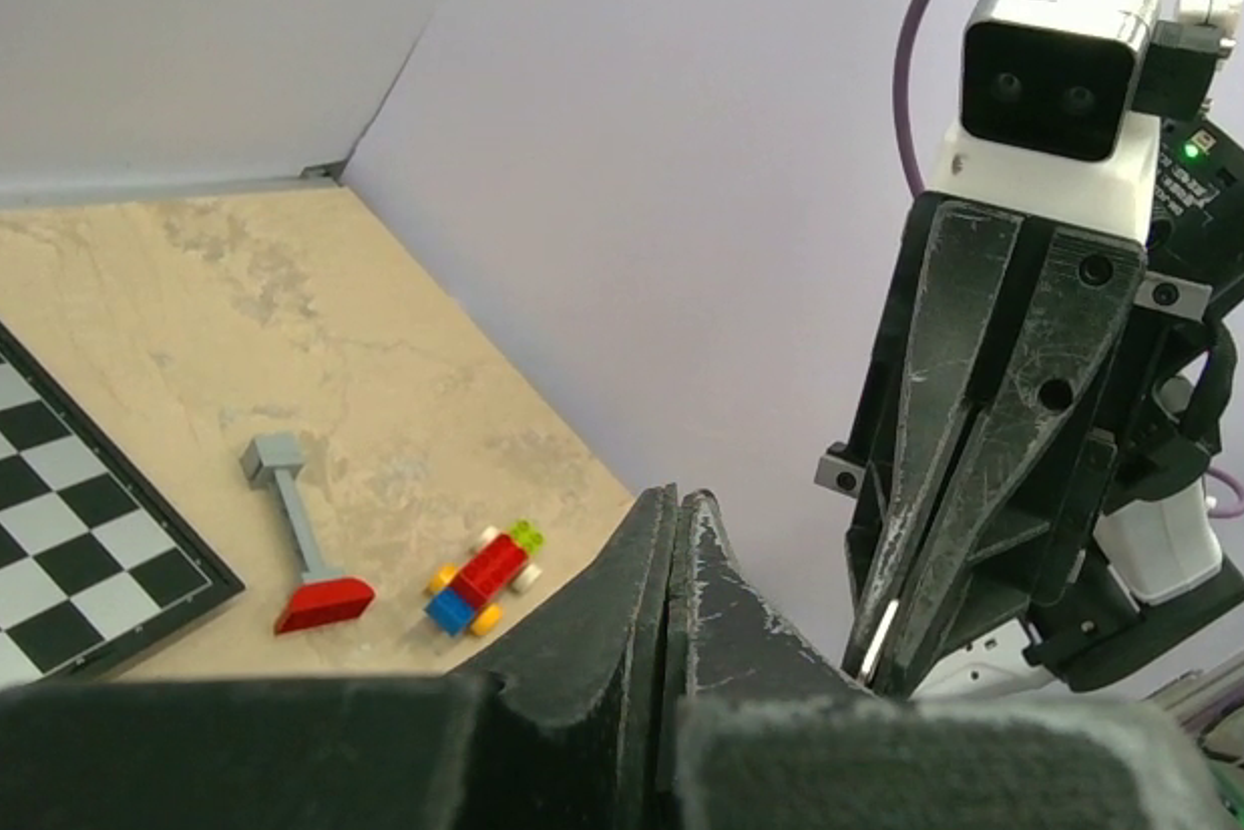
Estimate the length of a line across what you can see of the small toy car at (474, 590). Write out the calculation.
Actual size ≈ 11.5 cm
Opposite edges: (439, 626), (536, 529)
Size in pixels = √((536 − 439)² + (626 − 529)²) = 137 px
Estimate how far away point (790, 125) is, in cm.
81.3
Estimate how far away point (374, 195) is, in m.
1.039
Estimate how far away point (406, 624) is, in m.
0.676
